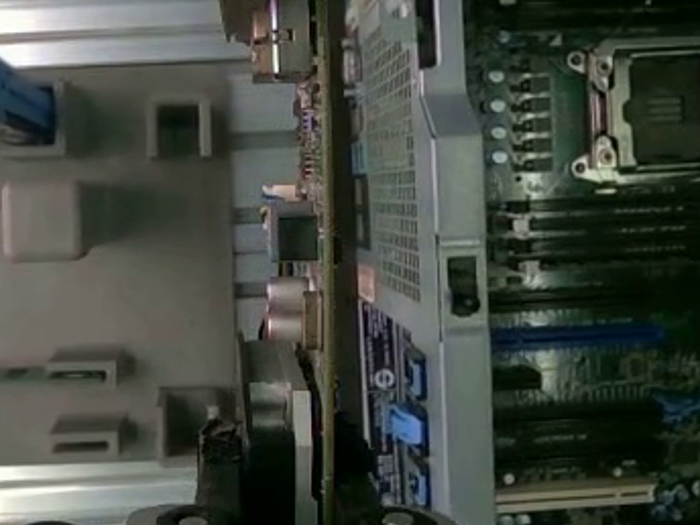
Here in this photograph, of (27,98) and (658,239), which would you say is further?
(658,239)

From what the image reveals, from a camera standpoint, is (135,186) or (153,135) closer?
(153,135)

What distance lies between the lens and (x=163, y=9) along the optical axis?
0.411 metres

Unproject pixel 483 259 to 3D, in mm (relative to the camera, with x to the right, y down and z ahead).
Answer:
(43, -1, 273)

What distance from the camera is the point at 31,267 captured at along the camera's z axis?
15.95 inches

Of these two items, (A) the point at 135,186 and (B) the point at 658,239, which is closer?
(A) the point at 135,186

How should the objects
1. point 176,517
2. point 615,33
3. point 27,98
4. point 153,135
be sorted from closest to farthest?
1. point 176,517
2. point 27,98
3. point 153,135
4. point 615,33

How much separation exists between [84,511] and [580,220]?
307 millimetres

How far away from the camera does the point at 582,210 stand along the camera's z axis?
434 mm

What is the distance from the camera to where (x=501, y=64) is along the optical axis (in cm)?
42.2

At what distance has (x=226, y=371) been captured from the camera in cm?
42.7

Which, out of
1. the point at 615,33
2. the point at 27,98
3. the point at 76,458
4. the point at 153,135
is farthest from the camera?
the point at 615,33

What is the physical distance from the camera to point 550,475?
44.4 centimetres

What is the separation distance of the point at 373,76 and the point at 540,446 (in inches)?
8.55

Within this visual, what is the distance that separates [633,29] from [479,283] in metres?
0.228

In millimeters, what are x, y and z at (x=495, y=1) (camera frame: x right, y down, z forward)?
(73, -132, 411)

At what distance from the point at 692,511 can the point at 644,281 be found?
0.126m

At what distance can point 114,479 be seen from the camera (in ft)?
1.404

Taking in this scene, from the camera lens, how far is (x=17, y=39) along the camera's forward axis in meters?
0.401

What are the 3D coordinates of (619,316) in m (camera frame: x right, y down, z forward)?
(0.140, 0.028, 0.443)

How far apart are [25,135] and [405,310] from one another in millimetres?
182

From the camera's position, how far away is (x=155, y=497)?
1.421 feet

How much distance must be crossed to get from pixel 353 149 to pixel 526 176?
0.091m
